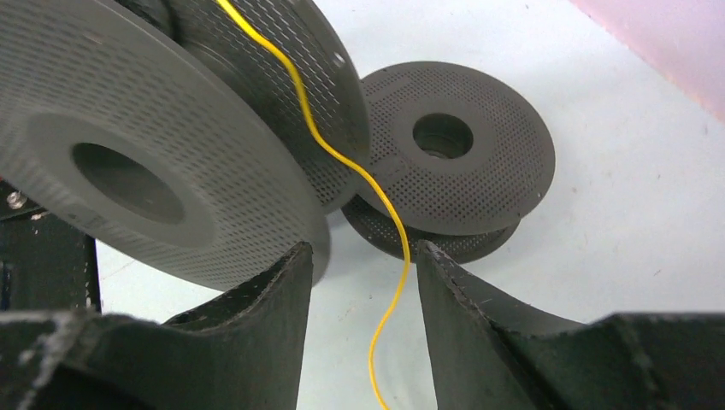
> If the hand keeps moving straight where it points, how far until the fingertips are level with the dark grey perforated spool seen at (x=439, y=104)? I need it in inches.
8.3 inches.
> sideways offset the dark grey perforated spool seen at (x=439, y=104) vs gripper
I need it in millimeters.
Right: 69 millimeters.
